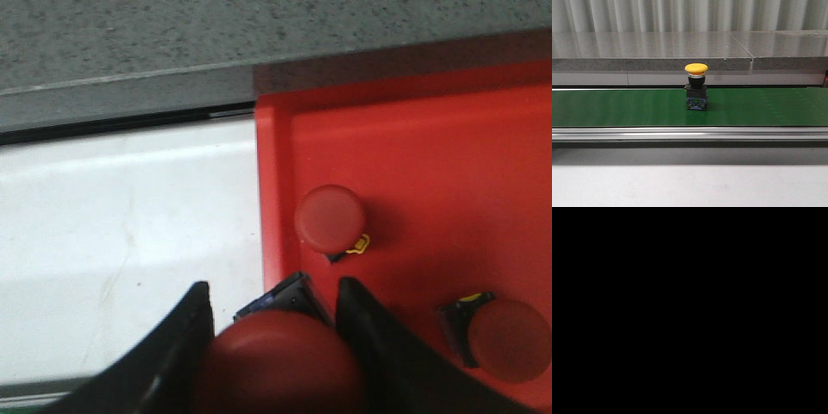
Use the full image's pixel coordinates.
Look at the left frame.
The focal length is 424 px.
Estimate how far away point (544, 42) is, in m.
0.236
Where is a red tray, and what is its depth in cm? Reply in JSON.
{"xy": [449, 146], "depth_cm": 30.4}
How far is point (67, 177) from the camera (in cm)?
33.4
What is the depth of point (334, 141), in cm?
31.4
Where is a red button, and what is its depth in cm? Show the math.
Pixel: (280, 357)
Edges: (203, 361), (356, 361)
Apparent size = 356 - 203 = 153 px
True size ≈ 3.2 cm
Depth = focal length * true size / apparent size = 424 * 3.2 / 153 = 8.9 cm
